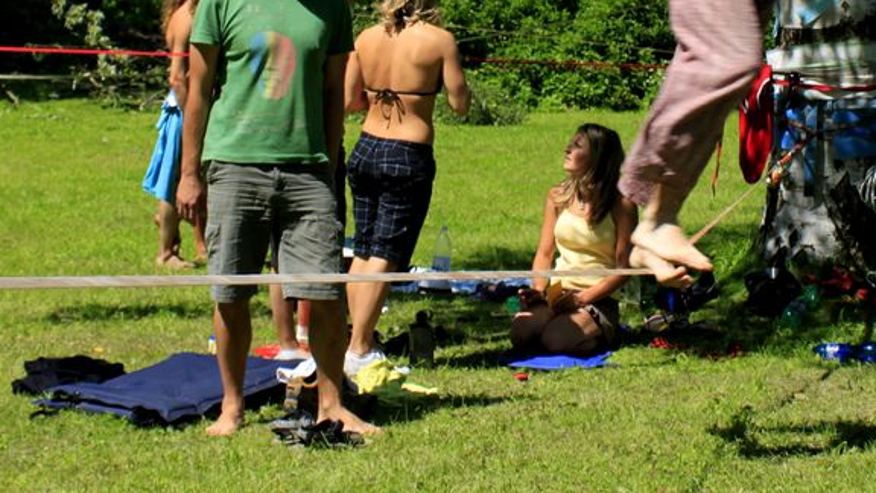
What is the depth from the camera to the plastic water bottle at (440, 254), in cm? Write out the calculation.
Edges: (441, 225), (441, 291)
True size across the line of sight ≈ 38.3 cm
Size in pixels = 291 - 225 = 66 px
Focal length ≈ 1640 px
Depth = focal length · true size / size in pixels = 1640 · 38.3 / 66 = 951.7 cm
